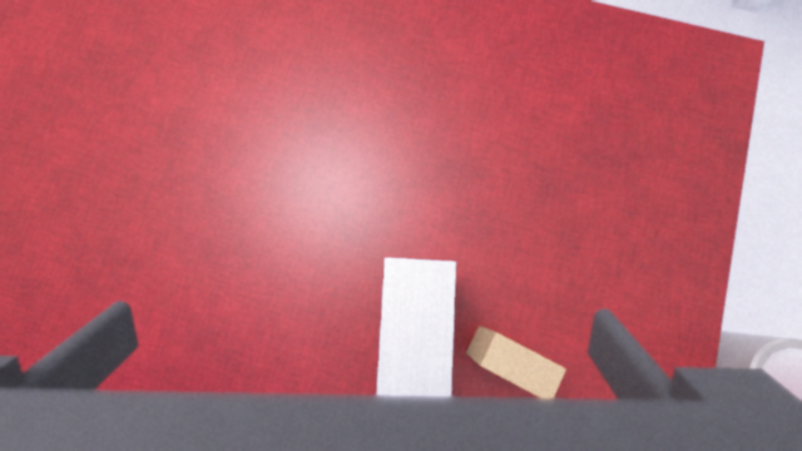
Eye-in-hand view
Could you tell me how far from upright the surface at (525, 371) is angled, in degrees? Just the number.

90

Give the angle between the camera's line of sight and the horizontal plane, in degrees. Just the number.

81

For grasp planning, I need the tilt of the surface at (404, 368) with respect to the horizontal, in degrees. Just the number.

0

